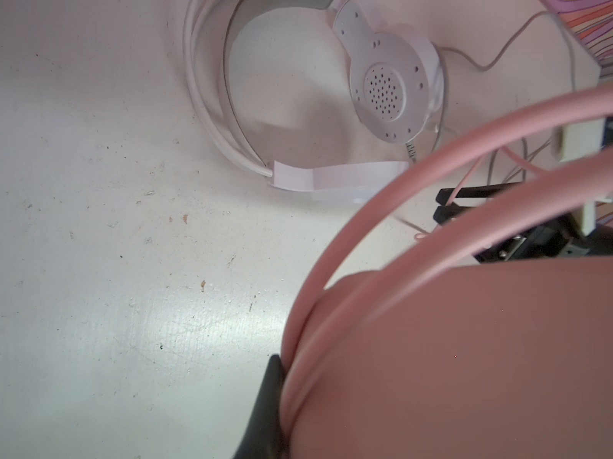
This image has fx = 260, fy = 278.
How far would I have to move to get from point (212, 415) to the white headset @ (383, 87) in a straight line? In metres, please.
Approximately 0.357 metres

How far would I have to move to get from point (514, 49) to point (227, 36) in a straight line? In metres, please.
Approximately 0.486 metres

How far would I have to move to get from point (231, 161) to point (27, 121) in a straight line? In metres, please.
Approximately 0.146 metres

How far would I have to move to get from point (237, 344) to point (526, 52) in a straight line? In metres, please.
Approximately 0.621 metres

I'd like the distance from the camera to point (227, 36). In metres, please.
Approximately 0.193 metres

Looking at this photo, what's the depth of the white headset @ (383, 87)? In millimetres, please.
Approximately 247 millimetres

